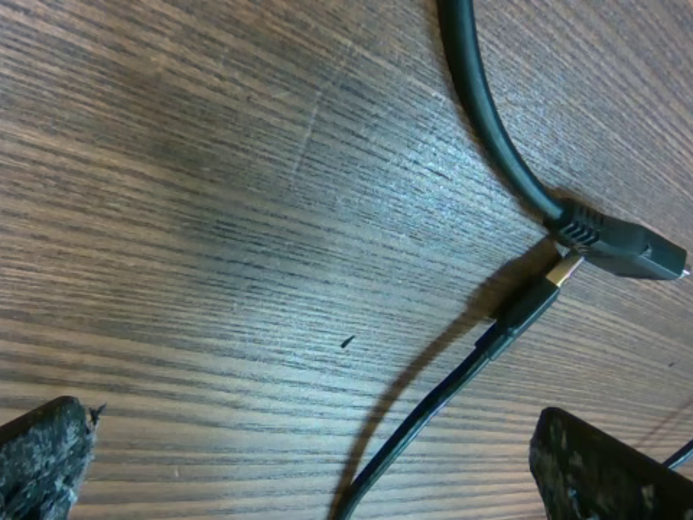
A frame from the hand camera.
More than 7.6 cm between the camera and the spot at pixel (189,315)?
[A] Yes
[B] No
A
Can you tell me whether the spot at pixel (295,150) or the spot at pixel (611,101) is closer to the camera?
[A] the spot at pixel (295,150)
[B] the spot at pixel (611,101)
A
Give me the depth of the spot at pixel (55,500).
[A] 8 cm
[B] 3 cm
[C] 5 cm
A
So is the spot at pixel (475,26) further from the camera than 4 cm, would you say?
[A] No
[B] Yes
B
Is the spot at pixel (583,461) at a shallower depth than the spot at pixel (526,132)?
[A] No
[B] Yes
B
